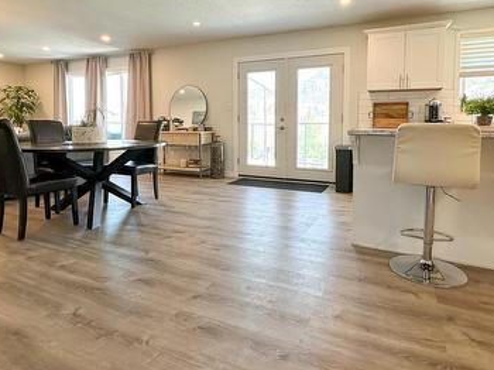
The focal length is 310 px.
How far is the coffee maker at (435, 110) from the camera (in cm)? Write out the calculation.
Edge pixels: (434, 98), (434, 123)
True span ≈ 28.6 cm
Span in pixels = 123 − 98 = 25 px
Depth = focal length × true span ÷ span in pixels = 310 × 28.6 ÷ 25 = 354.6 cm
